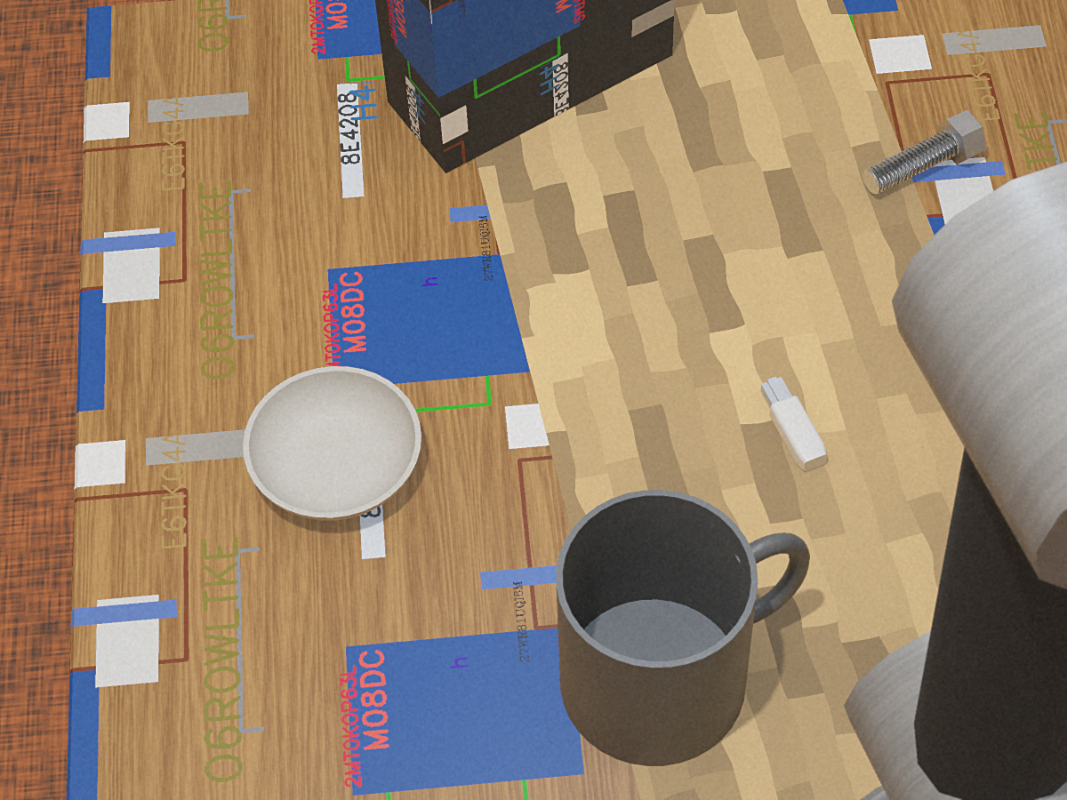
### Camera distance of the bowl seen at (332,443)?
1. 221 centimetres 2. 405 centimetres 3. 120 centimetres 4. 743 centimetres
3. 120 centimetres

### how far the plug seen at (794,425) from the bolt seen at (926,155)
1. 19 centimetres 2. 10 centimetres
1. 19 centimetres

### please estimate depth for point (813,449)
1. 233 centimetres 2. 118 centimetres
2. 118 centimetres

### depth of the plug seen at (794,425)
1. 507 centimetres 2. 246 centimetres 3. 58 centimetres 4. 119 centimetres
4. 119 centimetres

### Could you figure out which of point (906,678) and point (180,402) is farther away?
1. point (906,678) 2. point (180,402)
2. point (180,402)

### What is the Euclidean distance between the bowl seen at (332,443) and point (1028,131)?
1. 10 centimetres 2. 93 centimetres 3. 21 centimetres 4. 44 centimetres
4. 44 centimetres

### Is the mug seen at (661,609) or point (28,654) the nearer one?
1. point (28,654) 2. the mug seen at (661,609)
2. the mug seen at (661,609)

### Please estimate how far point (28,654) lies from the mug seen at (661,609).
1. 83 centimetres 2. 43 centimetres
1. 83 centimetres

